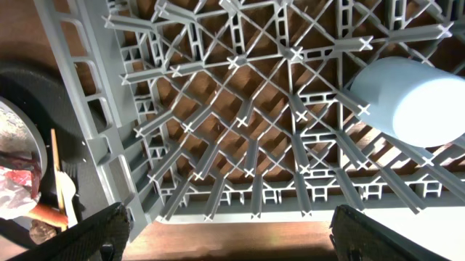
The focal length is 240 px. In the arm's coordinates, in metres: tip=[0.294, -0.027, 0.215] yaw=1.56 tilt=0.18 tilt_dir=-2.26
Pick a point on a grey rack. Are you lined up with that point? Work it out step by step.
Grey rack: pixel (240, 109)
Spot straight below the gripper: (255, 105)
Offset right in the picture ≈ -0.018 m
Offset up in the picture ≈ -0.003 m
Picture right, in the arm's axes = (cos(yaw), sin(yaw)) = (cos(1.56), sin(1.56)) = (0.011, 1.000)
Picture up, in the arm's axes = (-sin(yaw), cos(yaw)) = (-1.000, 0.011)
Move = offset right · picture right + offset up · picture up = -0.018 · (0.011, 1.000) + (-0.003) · (-1.000, 0.011) = (0.003, -0.018) m
Goal = tip + move = (0.294, -0.027) + (0.003, -0.018) = (0.297, -0.045) m
Length of the move = √(0.003² + (-0.018)²) = 0.018 m
Lined up (within 0.02 m)? 0.018 < 0.02, so yes
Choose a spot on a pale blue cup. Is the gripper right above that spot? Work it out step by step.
Pale blue cup: pixel (414, 101)
Spot straight below the gripper: (255, 105)
Offset right in the picture ≈ 0.125 m
Offset up in the picture ≈ 0.027 m
Picture right, in the arm's axes = (cos(yaw), sin(yaw)) = (cos(1.56), sin(1.56)) = (0.011, 1.000)
Picture up, in the arm's axes = (-sin(yaw), cos(yaw)) = (-1.000, 0.011)
Move = offset right · picture right + offset up · picture up = 0.125 · (0.011, 1.000) + 0.027 · (-1.000, 0.011) = (-0.026, 0.125) m
Goal = tip + move = (0.294, -0.027) + (-0.026, 0.125) = (0.268, 0.098) m
Length of the move = √((-0.026)² + 0.125²) = 0.128 m
Lined up (within 0.02 m)? 0.128 ≥ 0.02, so no
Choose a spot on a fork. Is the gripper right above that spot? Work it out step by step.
Fork: pixel (65, 190)
Spot straight below the gripper: (255, 105)
Offset right in the picture ≈ -0.315 m
Offset up in the picture ≈ -0.156 m
Picture right, in the arm's axes = (cos(yaw), sin(yaw)) = (cos(1.56), sin(1.56)) = (0.011, 1.000)
Picture up, in the arm's axes = (-sin(yaw), cos(yaw)) = (-1.000, 0.011)
Move = offset right · picture right + offset up · picture up = -0.315 · (0.011, 1.000) + (-0.156) · (-1.000, 0.011) = (0.153, -0.317) m
Goal = tip + move = (0.294, -0.027) + (0.153, -0.317) = (0.447, -0.344) m
Length of the move = √(0.153² + (-0.317)²) = 0.352 m
Lined up (within 0.02 m)? 0.352 ≥ 0.02, so no
